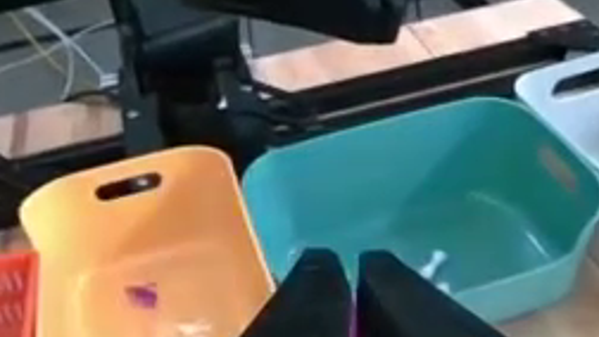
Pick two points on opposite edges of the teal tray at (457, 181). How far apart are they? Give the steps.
Actual size ~ 21.4 cm
Edge pixels: (257, 160), (589, 230)
Size in the image = sqrt((589 - 257)**2 + (230 - 160)**2) = 339 px
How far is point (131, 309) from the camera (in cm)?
52.2
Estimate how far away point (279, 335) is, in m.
0.077
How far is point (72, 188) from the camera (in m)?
0.529
